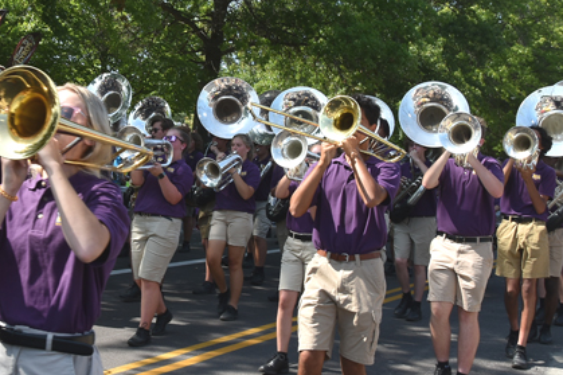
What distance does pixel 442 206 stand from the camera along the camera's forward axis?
6.89 m

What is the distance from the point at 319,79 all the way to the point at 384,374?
16.6 meters

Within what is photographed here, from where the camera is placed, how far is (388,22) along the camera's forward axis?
19511mm

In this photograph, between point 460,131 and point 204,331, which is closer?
point 460,131

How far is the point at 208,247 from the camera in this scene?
30.8ft

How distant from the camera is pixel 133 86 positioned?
1978cm

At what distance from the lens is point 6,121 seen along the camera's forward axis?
263 cm

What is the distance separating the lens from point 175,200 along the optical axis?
7.74m

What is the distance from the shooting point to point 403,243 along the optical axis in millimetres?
10671

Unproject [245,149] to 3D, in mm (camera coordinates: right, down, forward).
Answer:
(-394, -405, 9438)

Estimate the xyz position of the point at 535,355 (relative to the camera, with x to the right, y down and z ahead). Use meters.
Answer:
(2.33, 1.55, 8.61)

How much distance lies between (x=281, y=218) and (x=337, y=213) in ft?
10.2

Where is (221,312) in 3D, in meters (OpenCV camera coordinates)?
(-0.64, 1.30, 9.24)

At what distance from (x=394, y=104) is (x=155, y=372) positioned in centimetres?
1539

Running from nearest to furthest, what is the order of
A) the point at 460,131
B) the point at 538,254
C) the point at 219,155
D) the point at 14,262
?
the point at 14,262
the point at 460,131
the point at 538,254
the point at 219,155

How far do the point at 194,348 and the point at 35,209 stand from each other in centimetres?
502

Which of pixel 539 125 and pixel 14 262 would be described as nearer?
pixel 14 262

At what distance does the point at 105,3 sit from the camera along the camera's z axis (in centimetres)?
1275

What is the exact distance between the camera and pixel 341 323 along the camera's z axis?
5057mm

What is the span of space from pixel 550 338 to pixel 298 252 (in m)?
3.58

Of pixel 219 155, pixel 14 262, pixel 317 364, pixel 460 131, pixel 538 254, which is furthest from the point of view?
pixel 219 155

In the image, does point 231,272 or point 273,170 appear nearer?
point 231,272

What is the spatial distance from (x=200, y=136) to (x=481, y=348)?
11224 mm
